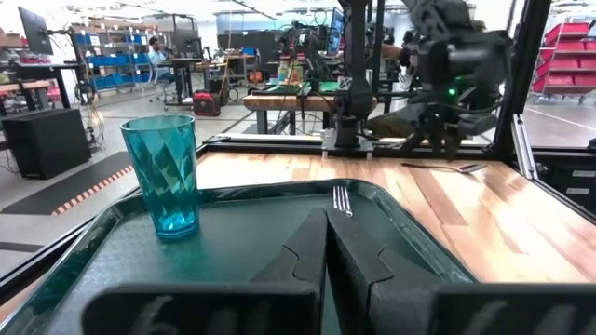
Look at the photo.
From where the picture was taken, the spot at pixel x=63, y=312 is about 11.6 in away.
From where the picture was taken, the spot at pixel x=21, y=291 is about 13.0 in away.
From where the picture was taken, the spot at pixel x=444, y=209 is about 18.9 in away.
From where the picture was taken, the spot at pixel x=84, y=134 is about 112.4 in away.
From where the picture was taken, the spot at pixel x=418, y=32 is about 19.3 in away.
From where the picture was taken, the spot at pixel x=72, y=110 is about 107.0 in away.
